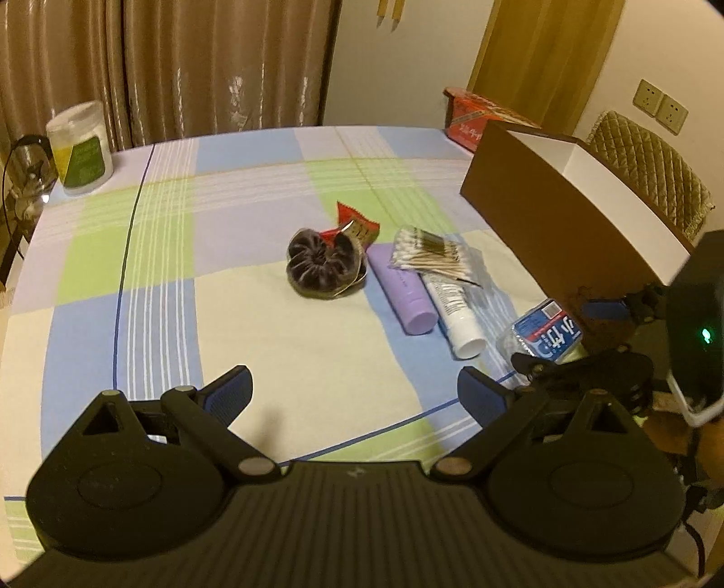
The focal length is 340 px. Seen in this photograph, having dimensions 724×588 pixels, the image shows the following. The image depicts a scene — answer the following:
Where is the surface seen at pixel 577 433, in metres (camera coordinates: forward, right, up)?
(0.061, 0.052, -0.034)

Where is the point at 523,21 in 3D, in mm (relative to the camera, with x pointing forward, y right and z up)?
(479, 355, 567)

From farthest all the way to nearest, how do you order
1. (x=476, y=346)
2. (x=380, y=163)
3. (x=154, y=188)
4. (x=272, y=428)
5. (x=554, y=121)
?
(x=554, y=121)
(x=380, y=163)
(x=154, y=188)
(x=476, y=346)
(x=272, y=428)

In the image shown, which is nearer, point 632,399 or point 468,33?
point 632,399

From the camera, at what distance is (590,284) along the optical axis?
28.2 cm

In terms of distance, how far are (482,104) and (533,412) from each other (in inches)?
22.54

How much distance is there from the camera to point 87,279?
244 mm

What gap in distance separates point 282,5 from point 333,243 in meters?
1.212

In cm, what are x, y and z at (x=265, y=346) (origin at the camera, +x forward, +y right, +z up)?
(24.5, -6.8, -4.4)

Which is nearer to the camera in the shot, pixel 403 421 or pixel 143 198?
pixel 403 421

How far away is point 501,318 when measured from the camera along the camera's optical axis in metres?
0.306

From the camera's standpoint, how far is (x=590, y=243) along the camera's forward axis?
0.893 ft

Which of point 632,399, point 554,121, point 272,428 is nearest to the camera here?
point 632,399

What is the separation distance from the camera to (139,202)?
322mm

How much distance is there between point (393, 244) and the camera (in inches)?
12.09

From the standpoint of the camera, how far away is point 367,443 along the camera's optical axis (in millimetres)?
210

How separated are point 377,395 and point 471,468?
0.181 metres

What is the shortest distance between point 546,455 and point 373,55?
43.89 inches

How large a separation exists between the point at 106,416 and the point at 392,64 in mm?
1016

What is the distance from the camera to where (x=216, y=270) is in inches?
11.14

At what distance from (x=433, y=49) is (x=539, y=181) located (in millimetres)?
567

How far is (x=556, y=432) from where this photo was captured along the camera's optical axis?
8.0 centimetres

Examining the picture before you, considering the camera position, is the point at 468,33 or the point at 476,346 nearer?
the point at 476,346
